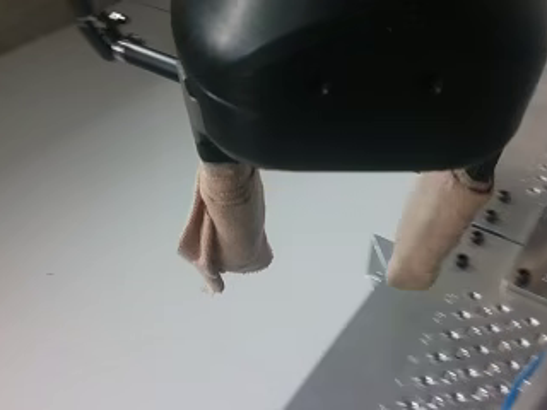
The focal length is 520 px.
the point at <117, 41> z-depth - 75.3cm.
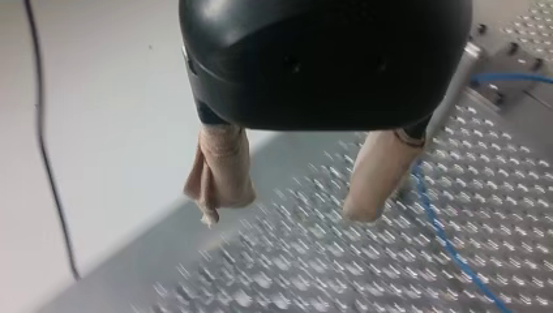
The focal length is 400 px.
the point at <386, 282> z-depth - 30.2cm.
